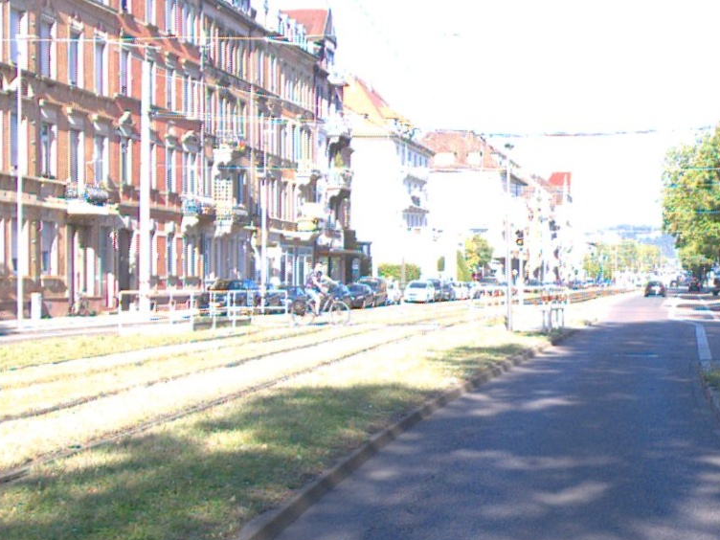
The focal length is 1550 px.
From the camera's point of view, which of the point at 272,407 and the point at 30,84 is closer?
the point at 272,407

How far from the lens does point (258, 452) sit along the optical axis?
1190 cm

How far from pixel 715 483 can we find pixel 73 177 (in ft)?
179

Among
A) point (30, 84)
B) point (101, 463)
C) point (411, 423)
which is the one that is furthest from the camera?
point (30, 84)

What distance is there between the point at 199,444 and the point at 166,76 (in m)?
64.8

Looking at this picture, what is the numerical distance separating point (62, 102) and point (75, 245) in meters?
5.60

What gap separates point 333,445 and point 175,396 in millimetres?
4835

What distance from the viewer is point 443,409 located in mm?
18539

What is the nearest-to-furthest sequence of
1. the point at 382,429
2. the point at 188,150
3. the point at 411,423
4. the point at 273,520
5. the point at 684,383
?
1. the point at 273,520
2. the point at 382,429
3. the point at 411,423
4. the point at 684,383
5. the point at 188,150

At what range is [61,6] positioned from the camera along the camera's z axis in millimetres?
63536

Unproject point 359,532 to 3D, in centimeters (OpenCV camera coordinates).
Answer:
(0, 156, 968)

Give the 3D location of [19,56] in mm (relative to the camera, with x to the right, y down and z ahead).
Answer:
(-12575, -7568, 59833)

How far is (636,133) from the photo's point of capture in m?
59.6

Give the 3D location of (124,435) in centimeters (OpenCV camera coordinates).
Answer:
(-196, 133, 1341)

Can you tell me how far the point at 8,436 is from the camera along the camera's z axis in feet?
43.9

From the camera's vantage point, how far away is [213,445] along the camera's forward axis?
12.4 meters

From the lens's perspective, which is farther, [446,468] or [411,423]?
[411,423]

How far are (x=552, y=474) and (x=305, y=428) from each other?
2.35 m

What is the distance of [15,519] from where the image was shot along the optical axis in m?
8.79

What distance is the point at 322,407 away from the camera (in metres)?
15.9

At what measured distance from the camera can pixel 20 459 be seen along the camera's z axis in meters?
11.9

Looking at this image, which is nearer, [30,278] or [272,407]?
[272,407]

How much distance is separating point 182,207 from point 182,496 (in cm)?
6875
